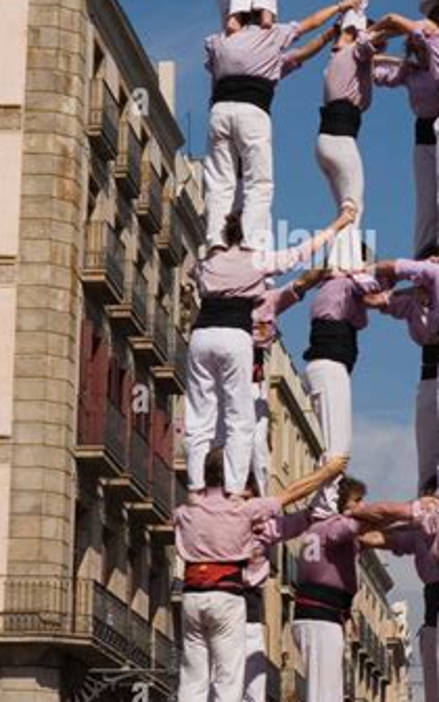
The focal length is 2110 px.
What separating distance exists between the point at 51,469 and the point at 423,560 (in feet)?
62.2

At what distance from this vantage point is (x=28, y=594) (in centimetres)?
3508

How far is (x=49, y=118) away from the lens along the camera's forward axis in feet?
122

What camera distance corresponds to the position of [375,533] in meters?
17.6

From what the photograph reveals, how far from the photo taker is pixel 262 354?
18.7 meters

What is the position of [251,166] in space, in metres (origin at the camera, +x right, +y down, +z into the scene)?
(0.28, -1.60, 18.26)

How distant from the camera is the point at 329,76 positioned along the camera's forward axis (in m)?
19.1

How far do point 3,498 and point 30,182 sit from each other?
5.57m

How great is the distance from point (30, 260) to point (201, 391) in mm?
19208

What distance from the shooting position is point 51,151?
37.1 metres

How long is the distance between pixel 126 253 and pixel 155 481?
17.1ft

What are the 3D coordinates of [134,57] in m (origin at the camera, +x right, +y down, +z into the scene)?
(-1.75, -6.09, 43.69)

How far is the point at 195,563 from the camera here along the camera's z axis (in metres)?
17.4

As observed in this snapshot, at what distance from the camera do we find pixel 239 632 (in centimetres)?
1725

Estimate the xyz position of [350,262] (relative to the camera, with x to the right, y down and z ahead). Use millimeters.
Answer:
(1144, -778, 18439)

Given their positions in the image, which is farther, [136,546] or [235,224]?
[136,546]

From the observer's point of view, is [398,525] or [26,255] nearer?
[398,525]

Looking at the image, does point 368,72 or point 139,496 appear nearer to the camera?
point 368,72

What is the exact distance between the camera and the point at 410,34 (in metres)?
18.8

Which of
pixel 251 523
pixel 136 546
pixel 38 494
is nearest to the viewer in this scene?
pixel 251 523

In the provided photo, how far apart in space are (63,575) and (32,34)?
960 cm

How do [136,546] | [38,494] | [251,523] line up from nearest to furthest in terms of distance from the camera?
[251,523] → [38,494] → [136,546]

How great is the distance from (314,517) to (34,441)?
18.4 metres
